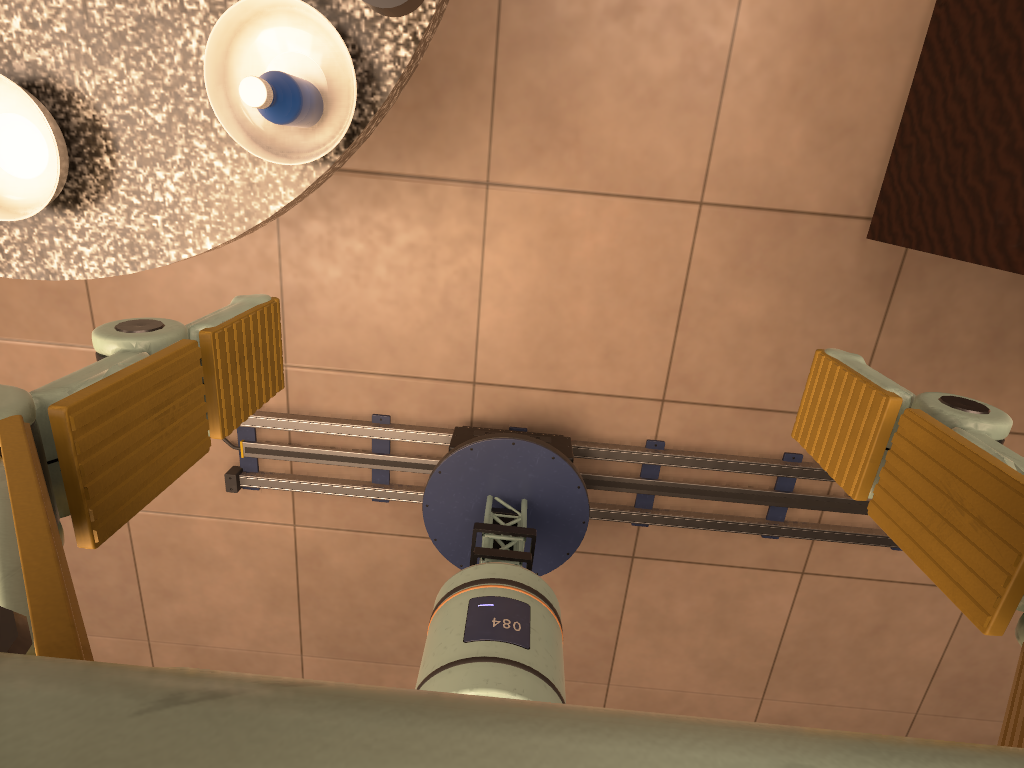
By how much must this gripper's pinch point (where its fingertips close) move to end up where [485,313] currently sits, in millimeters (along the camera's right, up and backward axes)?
(-90, 208, -1577)

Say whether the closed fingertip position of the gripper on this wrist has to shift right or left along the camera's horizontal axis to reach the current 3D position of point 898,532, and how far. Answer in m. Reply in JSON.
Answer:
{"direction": "right", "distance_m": 0.086}

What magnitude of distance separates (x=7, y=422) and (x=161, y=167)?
0.830 metres

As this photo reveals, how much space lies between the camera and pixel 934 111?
1380 millimetres

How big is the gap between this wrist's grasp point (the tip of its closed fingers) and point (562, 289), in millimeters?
1573

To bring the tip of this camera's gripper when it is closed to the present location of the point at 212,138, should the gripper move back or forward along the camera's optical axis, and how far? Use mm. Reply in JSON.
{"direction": "forward", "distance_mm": 564}

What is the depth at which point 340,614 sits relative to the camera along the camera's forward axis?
2.208 meters

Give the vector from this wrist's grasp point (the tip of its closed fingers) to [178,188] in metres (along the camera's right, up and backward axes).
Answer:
(-0.458, 0.257, -0.588)

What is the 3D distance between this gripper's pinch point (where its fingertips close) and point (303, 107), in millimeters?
621

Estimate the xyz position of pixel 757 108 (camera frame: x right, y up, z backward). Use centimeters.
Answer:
(64.9, 72.8, -155.3)

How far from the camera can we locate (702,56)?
151.5 centimetres

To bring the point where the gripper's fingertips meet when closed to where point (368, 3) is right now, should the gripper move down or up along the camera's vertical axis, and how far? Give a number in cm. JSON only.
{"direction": "up", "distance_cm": 28.2}

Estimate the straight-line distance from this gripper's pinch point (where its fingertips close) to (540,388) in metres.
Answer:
1.659

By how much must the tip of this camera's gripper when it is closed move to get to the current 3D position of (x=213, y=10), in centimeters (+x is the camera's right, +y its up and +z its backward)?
(-37.2, 44.7, -51.2)

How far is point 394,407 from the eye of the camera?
1898 millimetres

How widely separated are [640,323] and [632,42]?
747mm

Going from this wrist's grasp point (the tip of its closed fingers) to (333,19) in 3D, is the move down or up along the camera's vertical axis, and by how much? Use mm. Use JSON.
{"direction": "up", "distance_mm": 436}

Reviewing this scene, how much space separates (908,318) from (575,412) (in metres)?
1.020

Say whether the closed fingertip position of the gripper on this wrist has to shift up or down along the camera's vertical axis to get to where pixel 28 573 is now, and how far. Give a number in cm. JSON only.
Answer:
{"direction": "down", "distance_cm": 2.8}

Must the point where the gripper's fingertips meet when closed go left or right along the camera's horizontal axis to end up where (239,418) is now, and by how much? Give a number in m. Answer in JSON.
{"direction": "left", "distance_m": 0.091}
